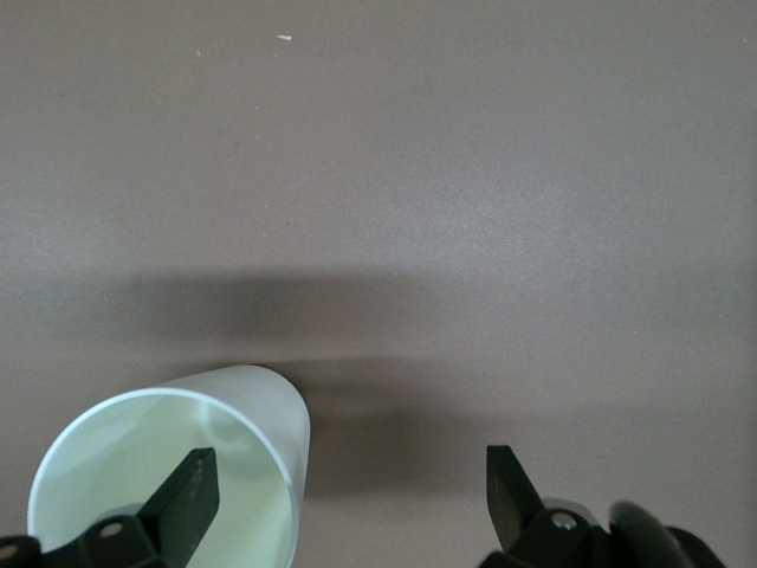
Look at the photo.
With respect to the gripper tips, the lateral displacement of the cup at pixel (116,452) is 3.3 inches left.
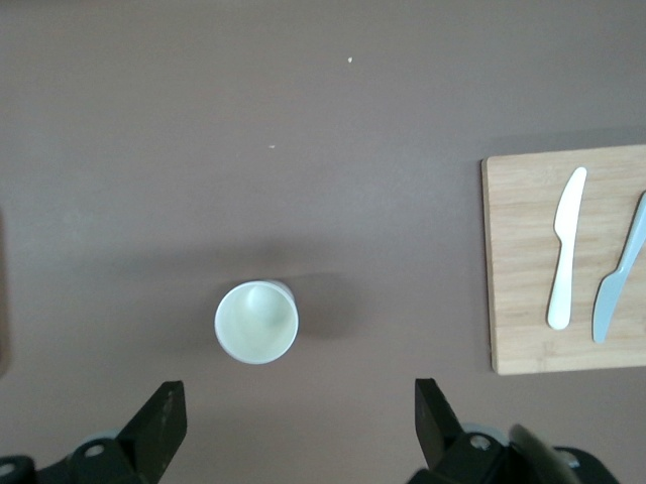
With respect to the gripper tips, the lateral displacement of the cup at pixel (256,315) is 2.5 inches left.
